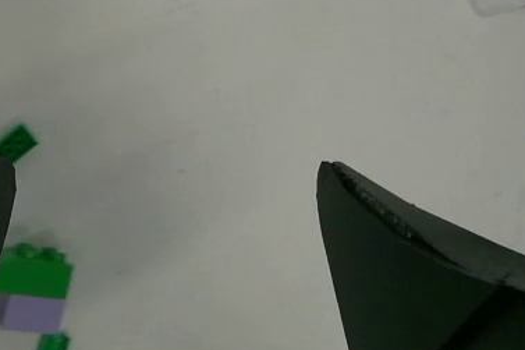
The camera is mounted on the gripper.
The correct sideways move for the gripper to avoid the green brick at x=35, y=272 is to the right.
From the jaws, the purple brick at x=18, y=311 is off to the left as seen in the photo.
